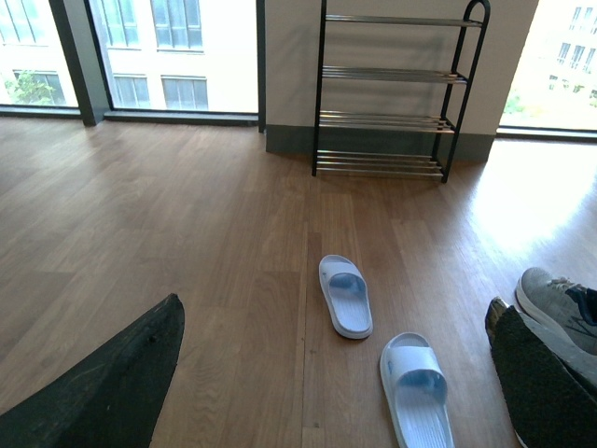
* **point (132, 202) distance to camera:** 120 centimeters.
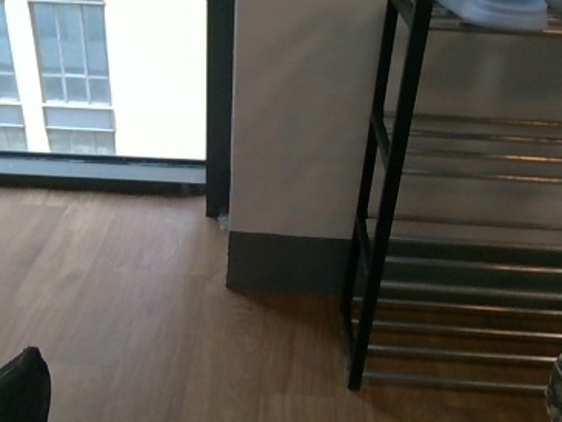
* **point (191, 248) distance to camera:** 109 centimeters.
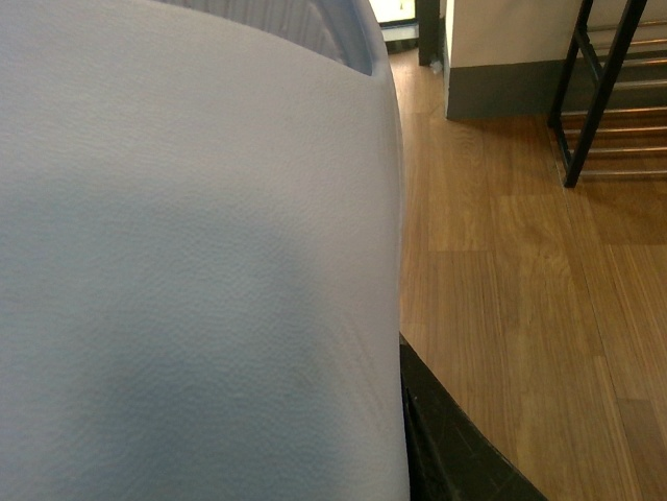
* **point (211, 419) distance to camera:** 6 centimeters.
